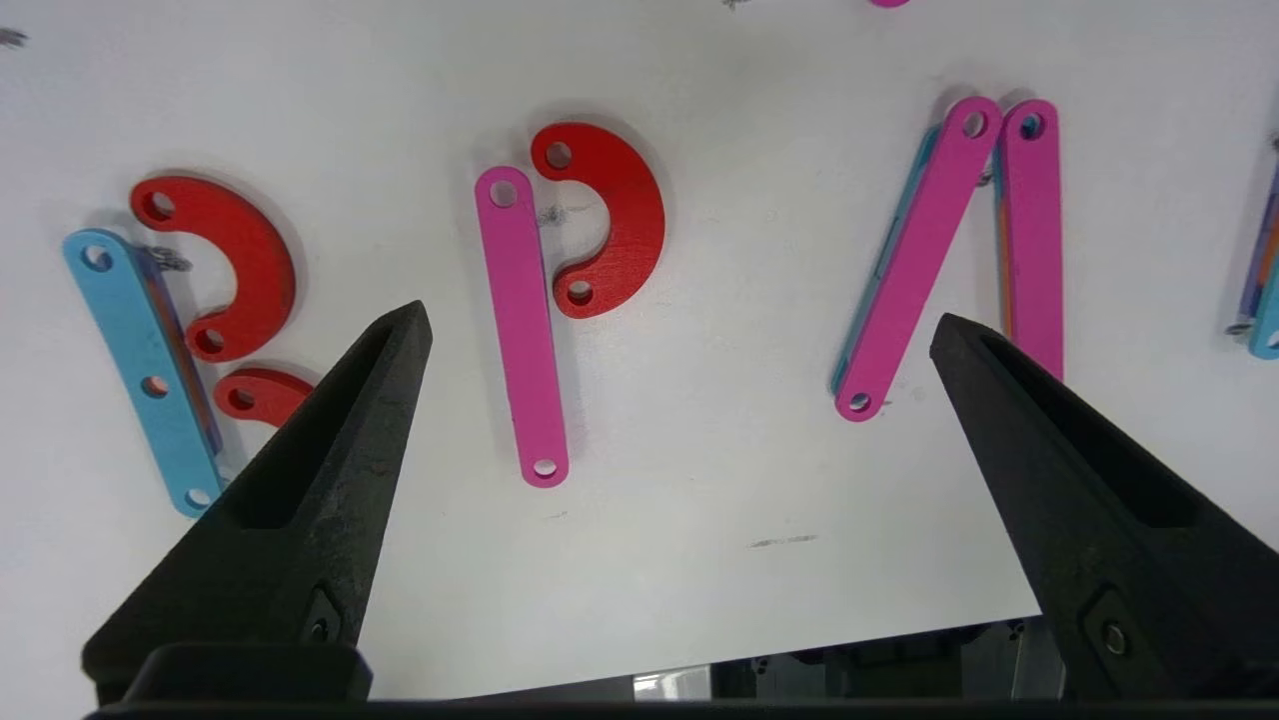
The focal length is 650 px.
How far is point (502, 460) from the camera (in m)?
0.278
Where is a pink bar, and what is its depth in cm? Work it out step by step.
Pixel: (522, 324)
Endpoints: (500, 168), (550, 487)
Apparent size = √((550 − 500)² + (487 − 168)²) = 323 px
Actual size ≈ 12.9 cm
Distance from the camera = focal length × actual size ÷ apparent size = 650 × 12.9 ÷ 323 = 26.0 cm
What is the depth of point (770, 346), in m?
0.268
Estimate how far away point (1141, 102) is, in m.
0.243
